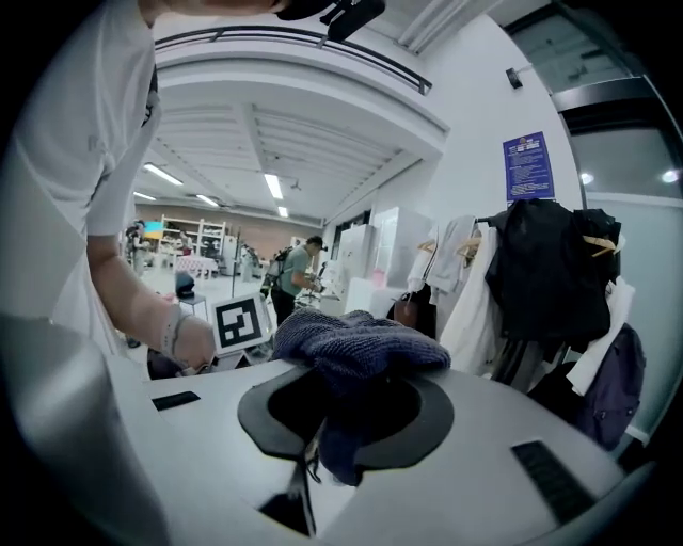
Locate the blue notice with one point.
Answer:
(530, 166)

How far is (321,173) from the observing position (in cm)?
259.1

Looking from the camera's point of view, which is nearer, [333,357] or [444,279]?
[333,357]

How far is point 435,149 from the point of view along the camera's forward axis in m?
1.192

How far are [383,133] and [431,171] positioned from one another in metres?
0.586

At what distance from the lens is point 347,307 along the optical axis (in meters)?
1.624

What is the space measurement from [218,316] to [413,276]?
1058 mm

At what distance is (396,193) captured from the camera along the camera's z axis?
1901 mm

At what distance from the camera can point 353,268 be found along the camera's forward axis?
1.772 meters

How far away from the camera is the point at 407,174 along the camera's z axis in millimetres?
1724

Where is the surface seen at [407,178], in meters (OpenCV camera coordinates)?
(0.698, -1.117, 1.707)

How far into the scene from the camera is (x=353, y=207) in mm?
3350

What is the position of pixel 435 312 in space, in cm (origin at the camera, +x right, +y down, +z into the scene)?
(60.0, 28.1, 101.5)

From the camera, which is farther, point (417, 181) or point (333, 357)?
point (417, 181)

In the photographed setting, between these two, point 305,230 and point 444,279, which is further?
point 305,230

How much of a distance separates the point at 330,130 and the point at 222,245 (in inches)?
162.66

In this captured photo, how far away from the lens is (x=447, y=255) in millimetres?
775

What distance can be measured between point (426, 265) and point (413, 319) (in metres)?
0.361
